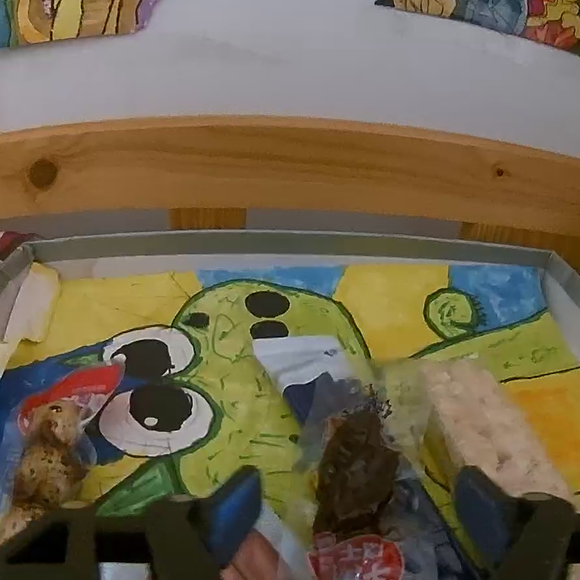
Tell me if the dark brown snack at pixel x=356, y=468 would slide into a 0.5 inches opening without touching the sides.
(A) Yes
(B) No
(B)
At what distance from the camera does the dark brown snack at pixel x=356, y=468 appear?
(A) 6.6 inches
(B) 10.1 inches
(A)
